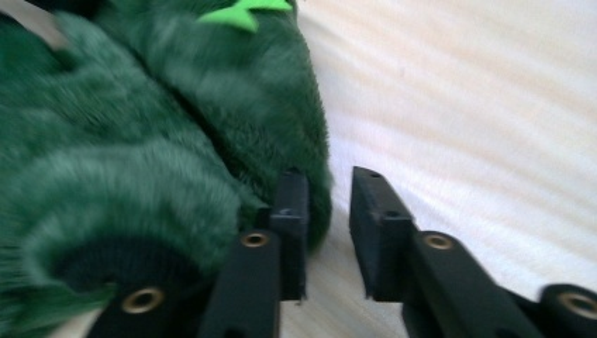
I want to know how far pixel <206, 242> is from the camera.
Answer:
8.3 cm
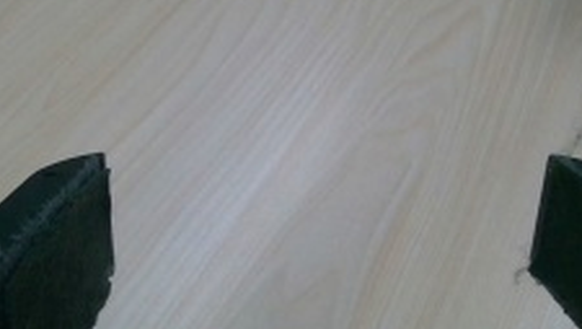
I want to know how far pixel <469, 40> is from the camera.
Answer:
34.1 cm
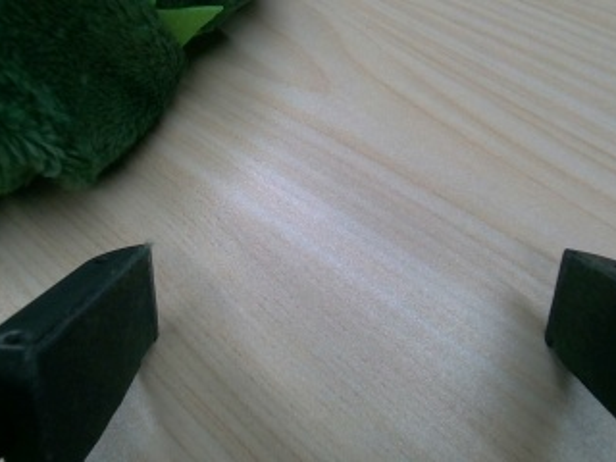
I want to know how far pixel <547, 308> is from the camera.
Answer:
10.1 cm
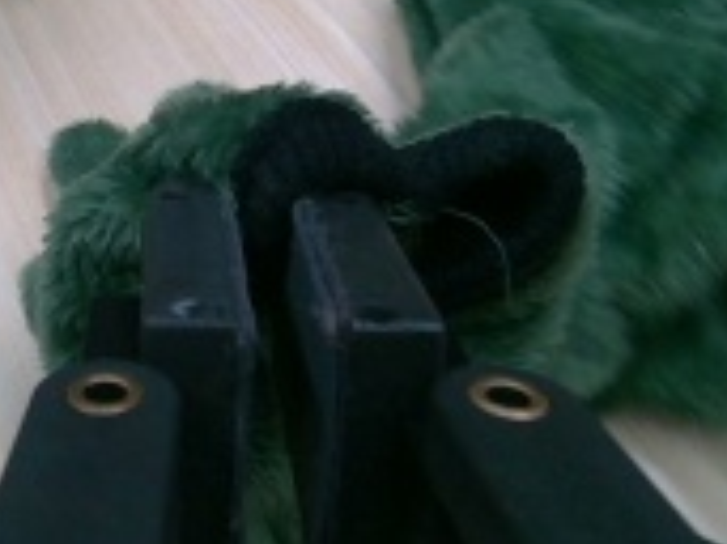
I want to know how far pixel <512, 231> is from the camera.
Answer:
13.3 cm
